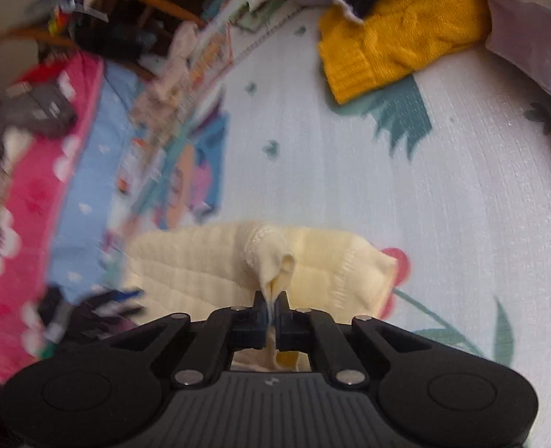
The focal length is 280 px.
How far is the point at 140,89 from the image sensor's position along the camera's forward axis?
1004 mm

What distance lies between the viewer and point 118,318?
1.182 feet

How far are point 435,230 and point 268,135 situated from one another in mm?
220

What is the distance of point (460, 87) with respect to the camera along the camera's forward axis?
0.502ft

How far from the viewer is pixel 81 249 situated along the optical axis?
0.736 metres

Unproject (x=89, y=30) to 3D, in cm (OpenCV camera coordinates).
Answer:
(-69.2, -74.2, 65.8)

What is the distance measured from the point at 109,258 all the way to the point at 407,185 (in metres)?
0.898

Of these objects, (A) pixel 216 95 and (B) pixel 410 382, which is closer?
(B) pixel 410 382

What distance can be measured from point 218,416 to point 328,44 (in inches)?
11.51

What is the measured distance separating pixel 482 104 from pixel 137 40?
115.0 centimetres

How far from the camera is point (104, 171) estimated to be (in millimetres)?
841

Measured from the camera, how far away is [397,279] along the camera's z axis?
16.6 centimetres

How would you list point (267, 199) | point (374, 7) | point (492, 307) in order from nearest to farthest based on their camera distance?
1. point (492, 307)
2. point (374, 7)
3. point (267, 199)

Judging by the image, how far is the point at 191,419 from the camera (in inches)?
1.67

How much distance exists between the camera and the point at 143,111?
0.889 metres

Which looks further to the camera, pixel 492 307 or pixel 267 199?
pixel 267 199

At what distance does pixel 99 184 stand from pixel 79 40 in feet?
2.033

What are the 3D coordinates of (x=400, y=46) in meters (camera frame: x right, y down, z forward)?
(0.103, -0.147, 0.174)

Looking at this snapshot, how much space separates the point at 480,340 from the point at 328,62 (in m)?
0.257

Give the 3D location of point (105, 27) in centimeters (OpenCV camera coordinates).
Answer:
(-64.0, -75.7, 69.4)

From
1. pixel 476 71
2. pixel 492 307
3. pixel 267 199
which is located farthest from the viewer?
pixel 267 199

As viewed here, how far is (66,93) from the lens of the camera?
74.1cm

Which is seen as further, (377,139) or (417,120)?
(377,139)
